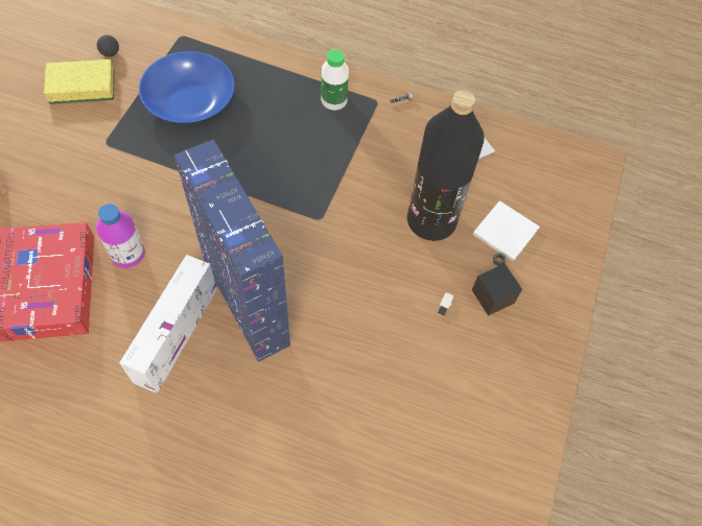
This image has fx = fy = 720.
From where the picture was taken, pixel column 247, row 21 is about 239.1 cm away.
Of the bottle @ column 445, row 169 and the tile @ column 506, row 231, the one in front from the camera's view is the bottle.
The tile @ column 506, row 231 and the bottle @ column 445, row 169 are 24.0 cm apart.
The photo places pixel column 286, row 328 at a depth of 106.4 cm.
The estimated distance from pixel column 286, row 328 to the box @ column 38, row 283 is 38.7 cm.
